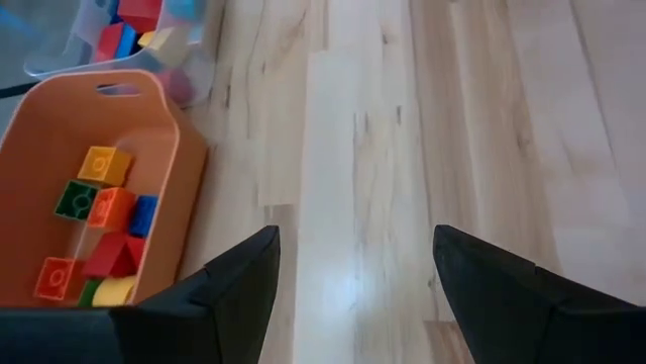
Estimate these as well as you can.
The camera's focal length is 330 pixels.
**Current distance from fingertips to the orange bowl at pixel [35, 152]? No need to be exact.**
12 in

